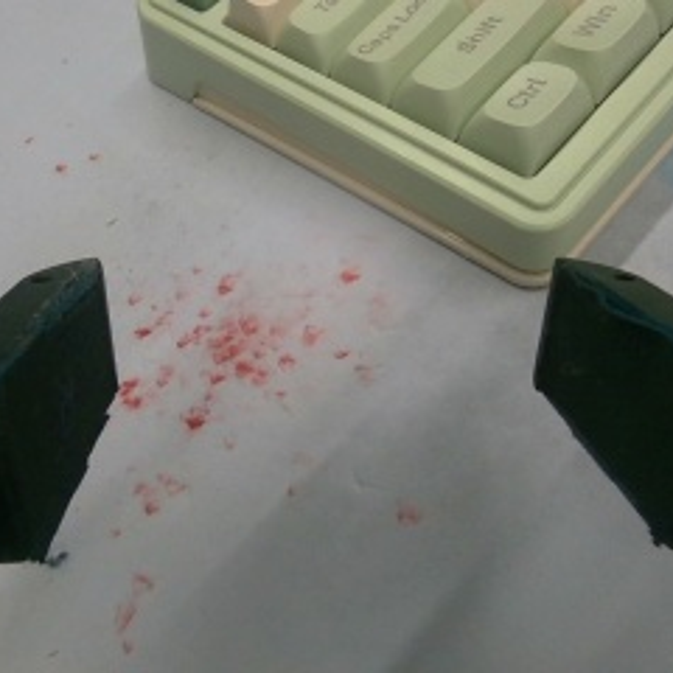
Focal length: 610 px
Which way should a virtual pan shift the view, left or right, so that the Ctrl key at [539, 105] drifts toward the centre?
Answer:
right
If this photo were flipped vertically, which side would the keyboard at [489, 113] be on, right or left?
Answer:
right
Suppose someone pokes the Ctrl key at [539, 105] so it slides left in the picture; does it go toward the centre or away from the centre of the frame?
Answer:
toward the centre
